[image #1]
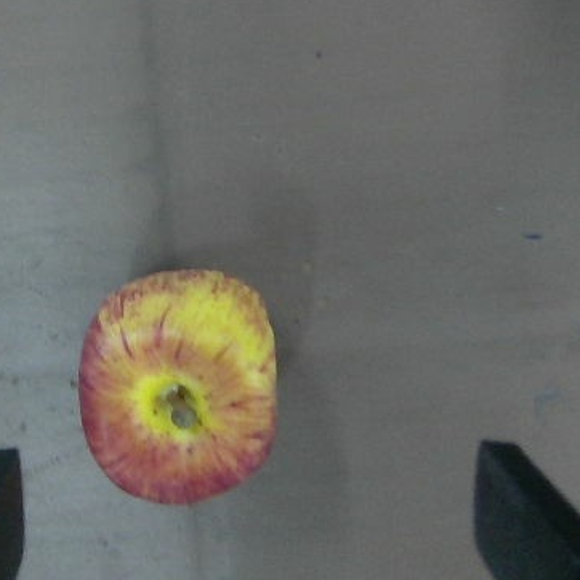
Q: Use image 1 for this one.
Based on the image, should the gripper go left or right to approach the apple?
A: left
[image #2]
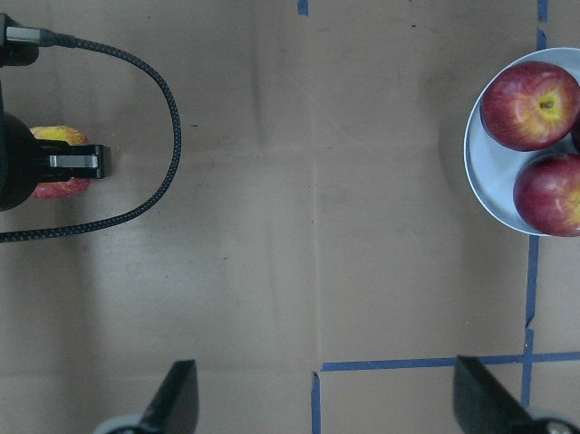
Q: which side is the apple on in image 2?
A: right
